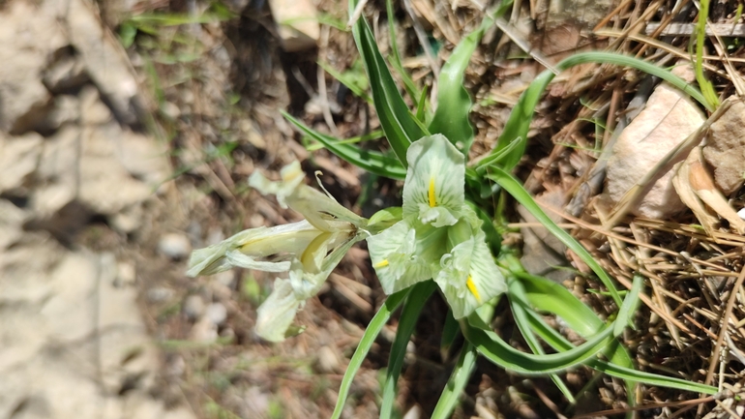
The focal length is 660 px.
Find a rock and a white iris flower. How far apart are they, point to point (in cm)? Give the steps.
Rock: pixel (651, 149), depth ~ 23.9 cm
White iris flower: pixel (436, 233), depth ~ 23.0 cm
Offset in the image plane ~ 8.4 cm
Depth offset = 23.9 - 23.0 = 0.9 cm
Total distance = sqrt(offset in the image plane**2 + depth offset**2) = sqrt(8.4**2 + 0.9**2) = 8.4 cm
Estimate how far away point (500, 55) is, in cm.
27.6
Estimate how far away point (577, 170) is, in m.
0.26
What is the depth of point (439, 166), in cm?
21.0
